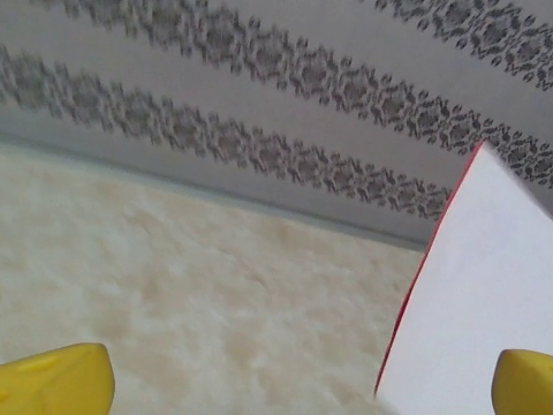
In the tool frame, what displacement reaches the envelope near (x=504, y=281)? right 0.085 m, down 0.041 m, forward 0.088 m
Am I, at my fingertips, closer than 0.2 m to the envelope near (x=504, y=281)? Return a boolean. true
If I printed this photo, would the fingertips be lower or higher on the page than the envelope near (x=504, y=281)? lower
